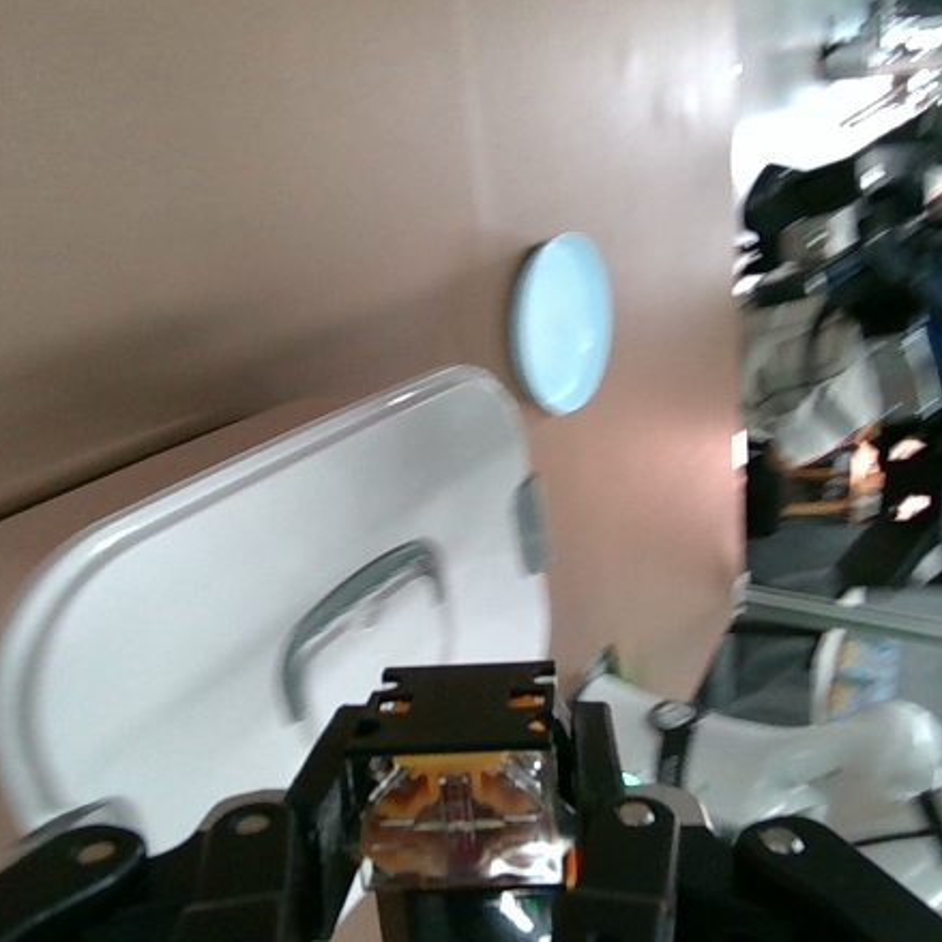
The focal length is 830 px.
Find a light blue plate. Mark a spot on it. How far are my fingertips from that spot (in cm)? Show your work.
Where the fingertips would meet: at (471, 750), depth ≈ 16.4 cm
Light blue plate: at (563, 299), depth ≈ 86.3 cm
Forward = object depth - fingertip depth = 86.3 - 16.4 = 69.9 cm
Right of the fingertips ≈ 5.1 cm
Down from the fingertips ≈ -20.4 cm
Total distance = sqrt(forward^2 + right^2 + down^2) = sqrt(69.9^2 + 5.1^2 + (-20.4)^2) = 73.0 cm
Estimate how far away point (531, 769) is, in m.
0.13
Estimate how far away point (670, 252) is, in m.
1.14
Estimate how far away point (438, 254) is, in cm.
69.3
